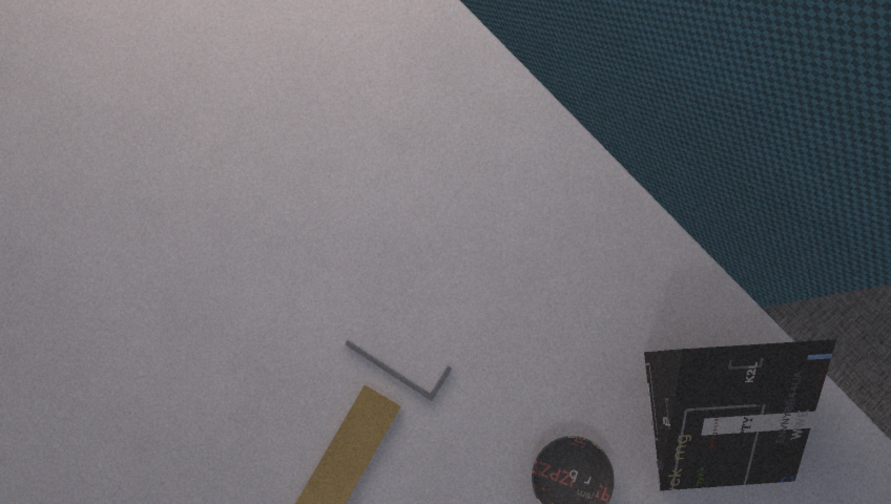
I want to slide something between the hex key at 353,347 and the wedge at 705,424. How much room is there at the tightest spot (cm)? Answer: 13.5
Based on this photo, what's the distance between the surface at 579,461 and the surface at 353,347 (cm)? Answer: 17.2
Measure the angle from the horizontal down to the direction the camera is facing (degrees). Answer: 80
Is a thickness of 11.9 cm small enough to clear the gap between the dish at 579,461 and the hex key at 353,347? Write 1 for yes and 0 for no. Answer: 0
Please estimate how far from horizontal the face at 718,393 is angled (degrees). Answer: 38
